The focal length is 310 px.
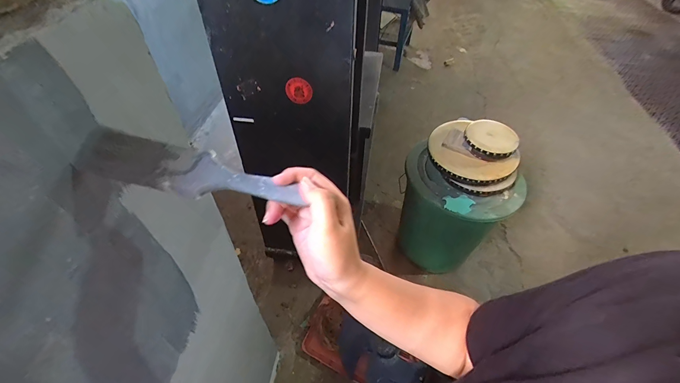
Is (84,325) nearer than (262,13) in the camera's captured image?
Yes

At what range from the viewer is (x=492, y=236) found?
1.787 metres

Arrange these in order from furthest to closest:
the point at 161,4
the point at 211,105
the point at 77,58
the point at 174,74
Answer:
the point at 211,105, the point at 174,74, the point at 161,4, the point at 77,58

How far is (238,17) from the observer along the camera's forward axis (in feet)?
2.620

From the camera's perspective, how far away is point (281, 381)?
1278 mm

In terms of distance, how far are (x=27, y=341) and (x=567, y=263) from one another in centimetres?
219.9

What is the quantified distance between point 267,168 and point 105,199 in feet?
2.710

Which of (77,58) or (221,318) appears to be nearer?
(77,58)

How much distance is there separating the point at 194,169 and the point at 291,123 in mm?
746

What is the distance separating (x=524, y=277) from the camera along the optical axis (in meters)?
1.687

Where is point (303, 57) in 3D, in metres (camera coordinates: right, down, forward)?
(-0.101, -0.371, 0.850)

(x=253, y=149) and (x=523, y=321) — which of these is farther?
(x=253, y=149)

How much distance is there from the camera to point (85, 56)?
275 mm

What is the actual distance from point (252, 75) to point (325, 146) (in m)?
0.324

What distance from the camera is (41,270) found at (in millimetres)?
263

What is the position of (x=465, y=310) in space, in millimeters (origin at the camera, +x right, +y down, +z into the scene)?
(158, 150, 386)

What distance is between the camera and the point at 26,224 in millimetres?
245

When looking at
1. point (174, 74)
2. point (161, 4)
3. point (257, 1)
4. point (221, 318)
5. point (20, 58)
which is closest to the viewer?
point (20, 58)

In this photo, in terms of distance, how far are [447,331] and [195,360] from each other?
1.180 meters

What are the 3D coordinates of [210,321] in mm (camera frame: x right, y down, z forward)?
(-540, 540, 1274)

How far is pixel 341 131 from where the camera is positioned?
1.010 meters

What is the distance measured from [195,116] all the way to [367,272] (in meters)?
2.359

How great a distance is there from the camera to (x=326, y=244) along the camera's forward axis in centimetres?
29.7
